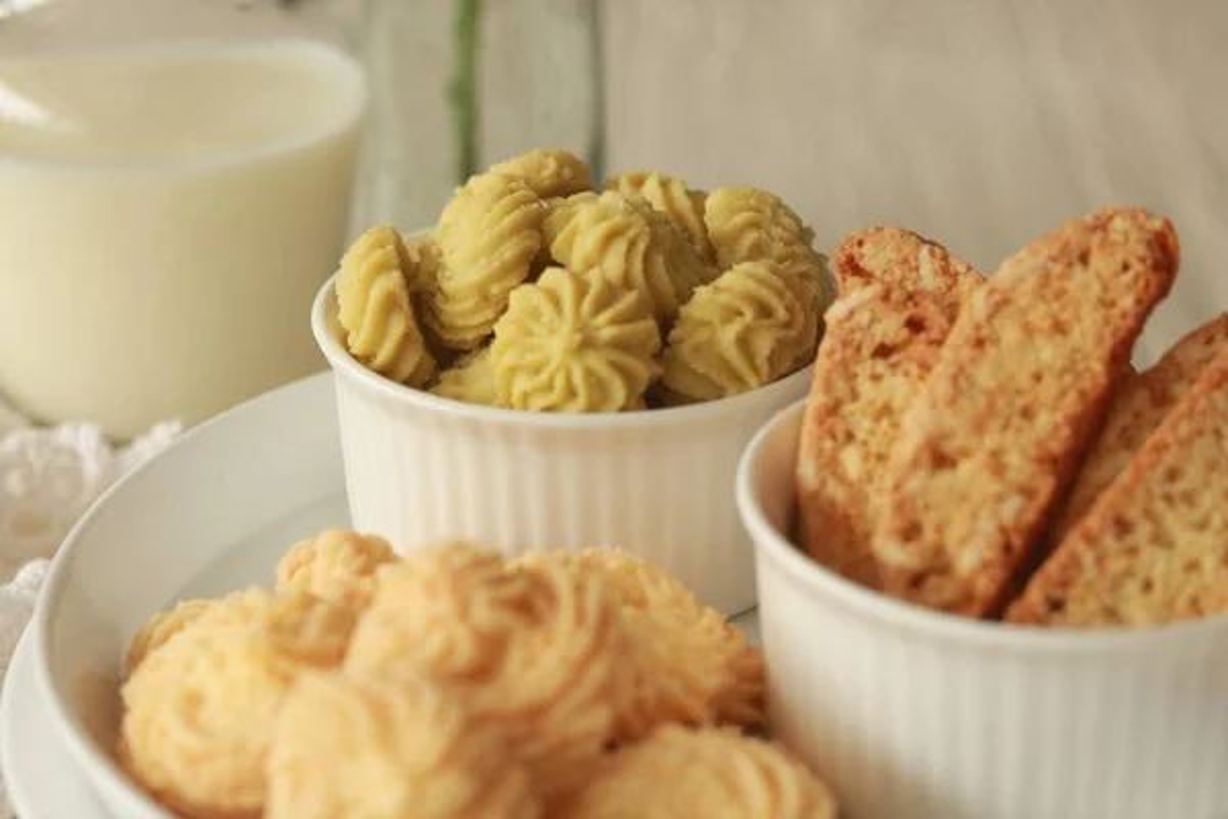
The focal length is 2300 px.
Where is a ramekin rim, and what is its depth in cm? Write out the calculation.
Position in the image: (524, 416)
Opposite edges: (324, 355), (807, 379)
Size in pixels = √((807 - 324)² + (379 - 355)²) = 484 px
True size ≈ 8.6 cm
Distance from the camera = focal length · true size / size in pixels = 2300 · 8.6 / 484 = 40.9 cm
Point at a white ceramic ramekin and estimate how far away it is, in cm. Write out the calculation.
Position in the image: (553, 473)
Opposite edges: (344, 437), (733, 502)
Size in pixels = √((733 - 344)² + (502 - 437)²) = 394 px
True size ≈ 7.1 cm
Distance from the camera = focal length · true size / size in pixels = 2300 · 7.1 / 394 = 41.4 cm
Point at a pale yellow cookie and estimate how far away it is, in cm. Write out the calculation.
Position in the image: (506, 652)
Opposite edges: (381, 578), (615, 715)
Size in pixels = √((615 - 381)² + (715 - 578)²) = 271 px
True size ≈ 3.8 cm
Distance from the camera = focal length · true size / size in pixels = 2300 · 3.8 / 271 = 32.3 cm
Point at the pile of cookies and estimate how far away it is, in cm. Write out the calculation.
Position in the image: (586, 293)
Opposite edges: (340, 297), (831, 285)
Size in pixels = √((831 - 340)² + (297 - 285)²) = 491 px
True size ≈ 8.8 cm
Distance from the camera = focal length · true size / size in pixels = 2300 · 8.8 / 491 = 41.2 cm
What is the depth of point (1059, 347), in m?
0.348
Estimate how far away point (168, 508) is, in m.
0.436
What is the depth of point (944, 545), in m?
0.344
